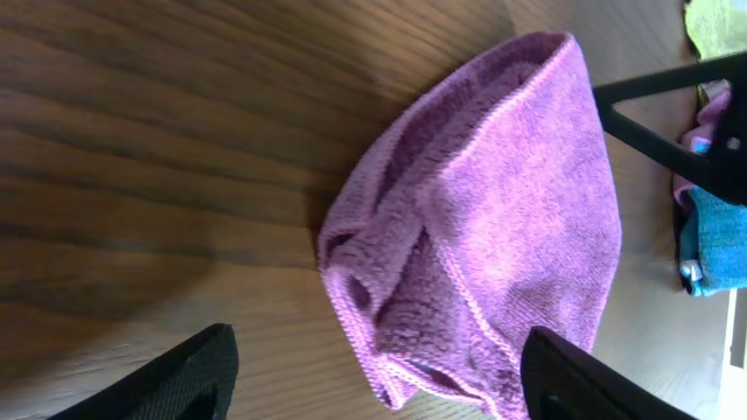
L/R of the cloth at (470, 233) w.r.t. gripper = right
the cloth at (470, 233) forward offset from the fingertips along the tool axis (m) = 0.04
